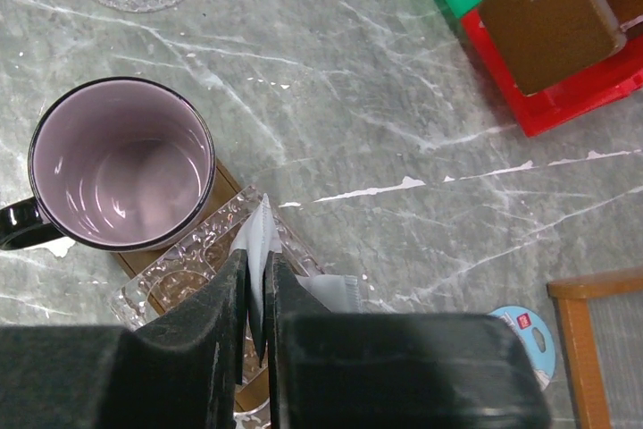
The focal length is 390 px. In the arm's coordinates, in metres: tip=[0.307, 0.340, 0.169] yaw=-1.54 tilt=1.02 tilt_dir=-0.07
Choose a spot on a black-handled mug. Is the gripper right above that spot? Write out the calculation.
Black-handled mug: at (121, 151)
Going straight down, the gripper lands at: (235, 264)
Gap right in the picture: about -0.082 m
Gap up in the picture: about 0.076 m
Picture right, in the arm's axes = (cos(yaw), sin(yaw)) = (cos(-1.54), sin(-1.54)) = (0.031, -1.000)
Picture up, in the arm's axes = (-sin(yaw), cos(yaw)) = (1.000, 0.031)
Move = gap right * picture right + gap up * picture up = -0.082 * (0.031, -1.000) + 0.076 * (1.000, 0.031) = (0.073, 0.084) m
New position = tip + move = (0.307, 0.340) + (0.073, 0.084) = (0.380, 0.424) m
Length of the move = sqrt(0.073^2 + 0.084^2) = 0.111 m
Lined up (within 0.02 m)? 0.111 >= 0.02, so no
